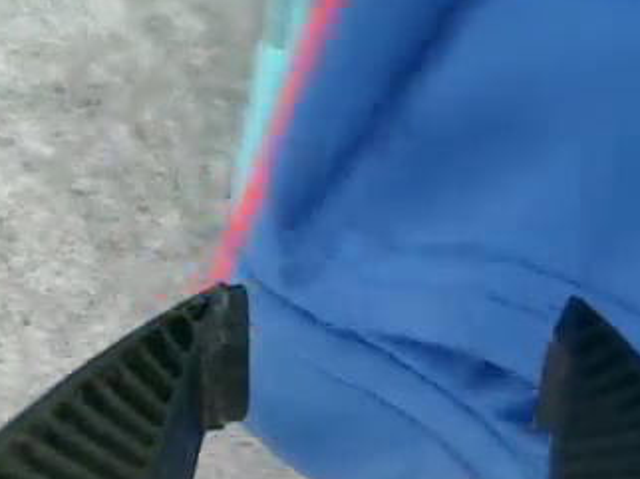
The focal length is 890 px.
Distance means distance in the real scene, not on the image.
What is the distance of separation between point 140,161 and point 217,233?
0.02 meters

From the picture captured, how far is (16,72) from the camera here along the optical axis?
0.18 m

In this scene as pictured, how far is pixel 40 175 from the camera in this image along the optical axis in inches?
7.41

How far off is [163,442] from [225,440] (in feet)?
0.41

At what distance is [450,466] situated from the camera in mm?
153

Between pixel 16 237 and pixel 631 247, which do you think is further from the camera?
pixel 16 237

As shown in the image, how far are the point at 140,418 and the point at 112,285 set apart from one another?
0.10 metres

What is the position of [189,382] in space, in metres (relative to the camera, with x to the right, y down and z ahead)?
(-0.016, 0.018, 0.115)

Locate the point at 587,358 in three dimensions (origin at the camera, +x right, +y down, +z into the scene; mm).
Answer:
(33, 15, 113)

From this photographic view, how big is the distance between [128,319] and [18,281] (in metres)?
0.03

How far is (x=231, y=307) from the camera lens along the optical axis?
0.13m

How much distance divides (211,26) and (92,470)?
0.10 meters

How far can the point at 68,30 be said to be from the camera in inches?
6.74

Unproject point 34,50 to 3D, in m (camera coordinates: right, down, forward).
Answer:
(-0.056, -0.037, 0.174)

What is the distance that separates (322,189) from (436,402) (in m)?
0.04

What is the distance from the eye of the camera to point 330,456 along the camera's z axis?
0.493 ft

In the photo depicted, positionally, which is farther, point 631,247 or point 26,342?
point 26,342

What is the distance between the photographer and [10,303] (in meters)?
0.21

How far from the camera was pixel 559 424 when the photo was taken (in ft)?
0.34

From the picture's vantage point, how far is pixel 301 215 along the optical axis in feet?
0.45
